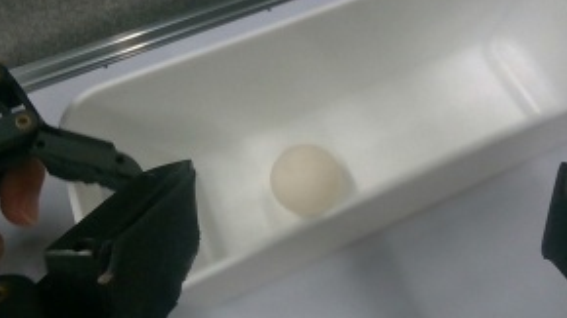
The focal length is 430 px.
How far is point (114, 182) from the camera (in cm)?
16.1
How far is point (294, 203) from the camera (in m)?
0.263
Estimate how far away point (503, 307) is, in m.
0.236
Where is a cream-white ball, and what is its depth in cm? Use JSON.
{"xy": [305, 170], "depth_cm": 26.9}
